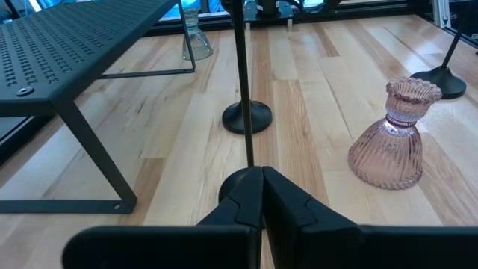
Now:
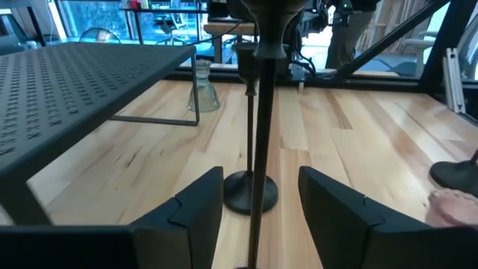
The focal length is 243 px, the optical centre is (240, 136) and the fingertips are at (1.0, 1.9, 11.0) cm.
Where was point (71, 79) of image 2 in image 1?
[76, 32]
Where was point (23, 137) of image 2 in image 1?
[60, 72]
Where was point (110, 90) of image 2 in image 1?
[114, 35]
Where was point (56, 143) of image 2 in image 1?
[86, 73]
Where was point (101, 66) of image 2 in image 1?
[98, 19]
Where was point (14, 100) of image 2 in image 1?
[37, 52]
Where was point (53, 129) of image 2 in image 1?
[80, 64]
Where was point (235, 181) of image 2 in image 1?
[233, 110]
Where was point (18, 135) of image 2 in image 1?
[55, 71]
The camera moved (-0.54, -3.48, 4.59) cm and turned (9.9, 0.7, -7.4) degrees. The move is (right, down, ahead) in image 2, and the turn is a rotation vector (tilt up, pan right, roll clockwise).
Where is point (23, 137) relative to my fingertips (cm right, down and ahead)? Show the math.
In image 1: (60, 72)
Lens distortion: small
Corrected for the turn = (60, 72) rotated by (-9.9, -0.7, 7.4) degrees = (69, 93)
Parallax in x = 69 - 23 = 46 px
Pixels from centre = 69 - 240 = -171 px
Depth = (focal length * move right - pixels from centre * move ahead) / parallax = (243 * (-0.54) - (-171) * 4.59) / 46 = (-131.22 - (-784.89)) / 46 = 653.67 / 46 = 14.2 cm
Right of the camera: about -12.9 cm
Down from the camera: about 0.1 cm
From the fingertips = (right, down, depth) - fingertips = (-12.9, 0.1, 14.2) - (1.0, 1.9, 11.0) = (-13.9, -1.8, 3.2) cm
Between the fingers? no
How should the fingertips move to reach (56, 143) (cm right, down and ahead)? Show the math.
In image 1: (86, 73)
Lens distortion: small
Corrected for the turn = (86, 73) rotated by (-9.9, -0.7, 7.4) degrees = (94, 97)
Parallax in y = 97 - 143 = -46 px
Pixels from centre = 97 - 136 = -39 px
Depth = (focal length * move down - pixels from centre * move ahead) / parallax = (243 * (-3.48) - (-39) * 4.59) / (-46) = (-845.64 - (-179.01)) / (-46) = -666.63 / (-46) = 14.5 cm
Right of the camera: about -11.2 cm
Down from the camera: about 0.4 cm
From the fingertips = (right, down, depth) - fingertips = (-11.2, 0.4, 14.5) - (1.0, 1.9, 11.0) = (-12.2, -1.5, 3.5) cm
Between the fingers? no
